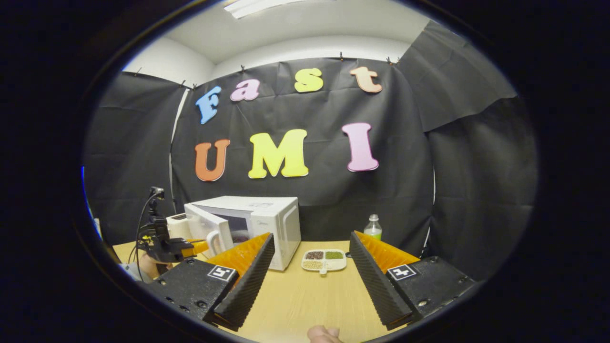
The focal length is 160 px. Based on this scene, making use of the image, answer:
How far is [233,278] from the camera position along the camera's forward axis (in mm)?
58

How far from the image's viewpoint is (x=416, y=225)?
619 mm

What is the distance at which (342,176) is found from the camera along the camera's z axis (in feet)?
2.367

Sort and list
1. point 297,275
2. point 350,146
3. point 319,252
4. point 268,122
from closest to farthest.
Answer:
1. point 297,275
2. point 319,252
3. point 350,146
4. point 268,122

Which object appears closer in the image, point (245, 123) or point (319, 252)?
point (319, 252)

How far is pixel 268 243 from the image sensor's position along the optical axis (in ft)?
0.394

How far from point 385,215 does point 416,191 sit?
22.1cm

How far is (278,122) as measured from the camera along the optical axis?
815 mm

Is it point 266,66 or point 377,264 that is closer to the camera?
point 377,264

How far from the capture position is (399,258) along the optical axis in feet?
0.252

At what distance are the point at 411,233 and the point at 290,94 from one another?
3.791ft

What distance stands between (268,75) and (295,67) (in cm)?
20.3

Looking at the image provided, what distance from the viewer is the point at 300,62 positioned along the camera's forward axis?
2.710 ft

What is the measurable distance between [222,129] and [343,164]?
0.770 meters

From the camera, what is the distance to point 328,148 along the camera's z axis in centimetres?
75.2

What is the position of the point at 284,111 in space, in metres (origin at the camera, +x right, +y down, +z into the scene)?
(-0.125, -0.420, 0.816)

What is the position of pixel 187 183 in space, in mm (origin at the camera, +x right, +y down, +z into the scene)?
(-771, 64, 768)

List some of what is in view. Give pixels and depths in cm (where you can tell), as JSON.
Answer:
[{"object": "four-compartment white food tray", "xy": [324, 259], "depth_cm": 45.9}, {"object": "wood-grain table", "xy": [305, 300]}]
